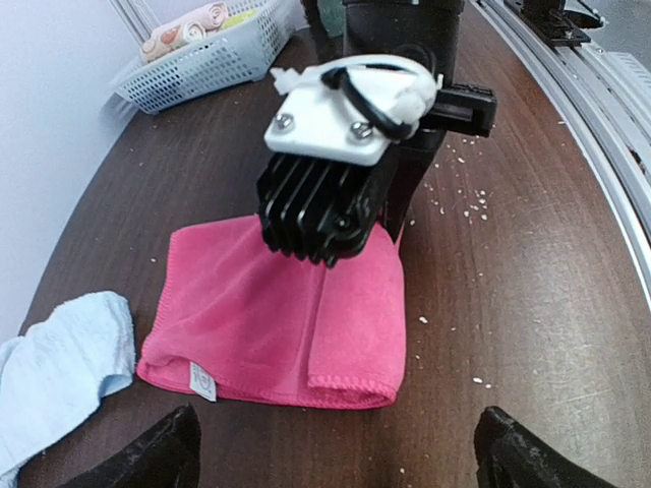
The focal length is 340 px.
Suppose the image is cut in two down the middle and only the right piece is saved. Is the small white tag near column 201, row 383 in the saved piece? no
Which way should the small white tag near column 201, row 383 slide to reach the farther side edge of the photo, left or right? right
